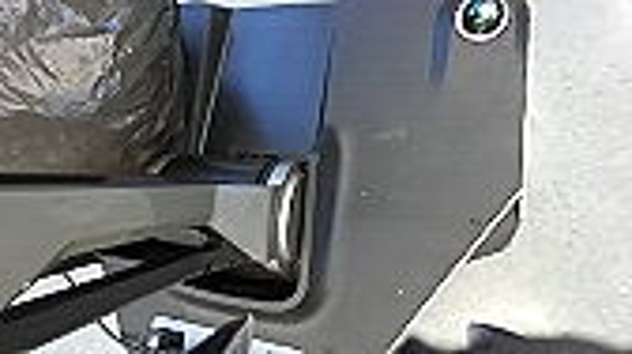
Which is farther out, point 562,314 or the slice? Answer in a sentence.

I can't tell, because I don't see any slice.

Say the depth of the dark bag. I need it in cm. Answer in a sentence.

From the viewpoint of this photo, the dark bag is 29.0 cm away.

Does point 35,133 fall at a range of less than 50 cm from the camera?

yes

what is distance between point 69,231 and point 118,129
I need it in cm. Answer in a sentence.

Measured in 3D, the distance from point 69,231 to point 118,129 is 19.2 cm.

